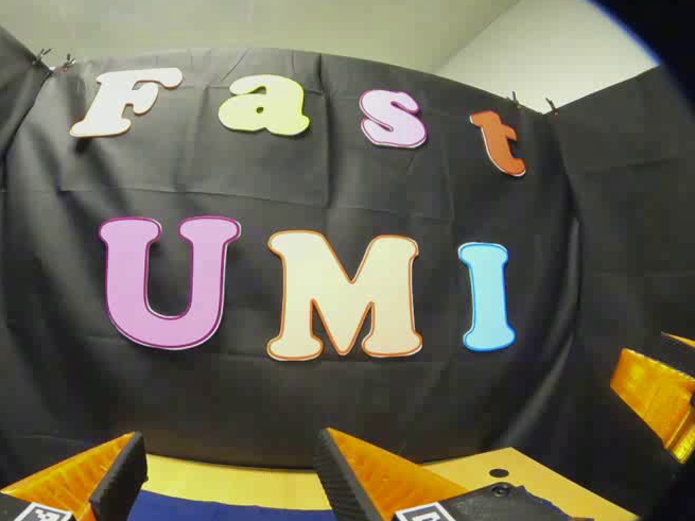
Compute the depth of pixel (205, 395) in camera coordinates.
22.8 in
Where along the depth axis is pixel (151, 168), counting from the camera?
24.5 in
Estimate how far from the lens the worktop at pixel (237, 483) is.
21.4 in
